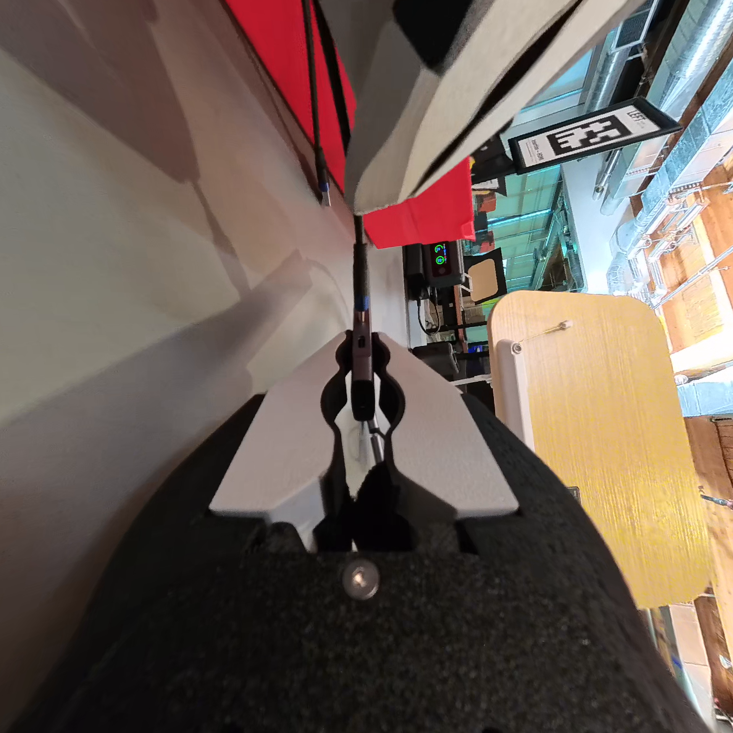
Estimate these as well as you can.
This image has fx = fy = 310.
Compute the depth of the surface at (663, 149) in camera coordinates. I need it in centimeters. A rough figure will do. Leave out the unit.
371
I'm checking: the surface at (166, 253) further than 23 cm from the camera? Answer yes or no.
no
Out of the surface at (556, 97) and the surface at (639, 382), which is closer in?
surface at (639, 382)
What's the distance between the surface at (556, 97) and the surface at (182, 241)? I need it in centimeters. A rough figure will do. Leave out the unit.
722
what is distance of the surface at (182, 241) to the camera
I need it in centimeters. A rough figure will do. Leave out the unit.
11
